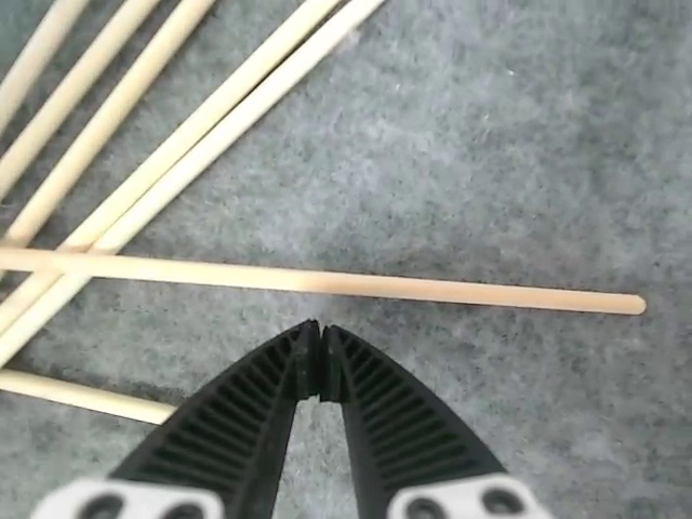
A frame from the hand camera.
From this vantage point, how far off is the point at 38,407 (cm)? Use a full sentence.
The z-distance from the camera to the point at 38,407 is 13.9 cm.
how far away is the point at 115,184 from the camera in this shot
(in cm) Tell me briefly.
The depth of the point at 115,184 is 13.2 cm.
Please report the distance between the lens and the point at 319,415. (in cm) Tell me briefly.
The scene depth at the point at 319,415 is 14.3 cm.
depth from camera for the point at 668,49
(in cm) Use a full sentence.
Looking through the camera, the point at 668,49 is about 13.3 cm away.
